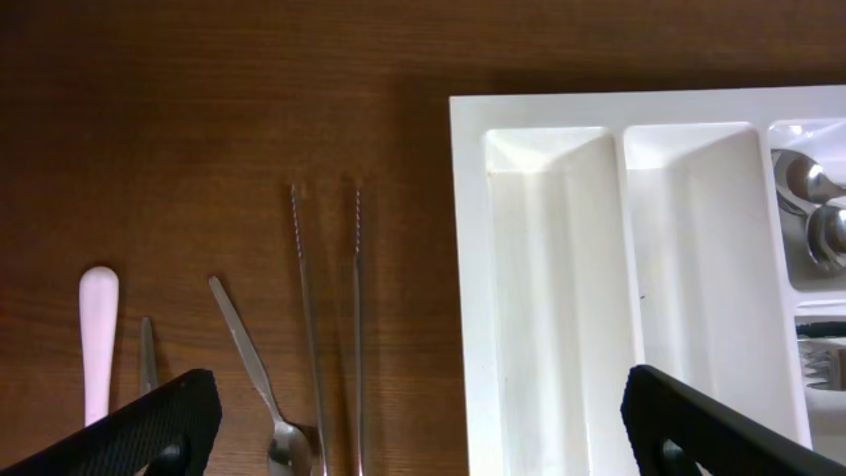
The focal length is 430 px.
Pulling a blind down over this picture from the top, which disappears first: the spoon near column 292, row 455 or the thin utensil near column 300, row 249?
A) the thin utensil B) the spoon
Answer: A)
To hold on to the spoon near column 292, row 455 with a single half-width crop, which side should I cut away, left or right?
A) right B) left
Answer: A)
